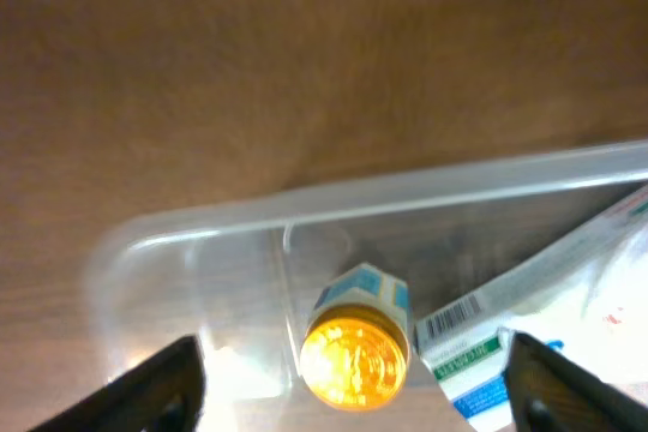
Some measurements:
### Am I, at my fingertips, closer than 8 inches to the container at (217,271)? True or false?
true

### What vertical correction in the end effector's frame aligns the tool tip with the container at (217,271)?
down by 1.6 inches

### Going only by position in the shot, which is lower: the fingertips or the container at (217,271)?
the fingertips

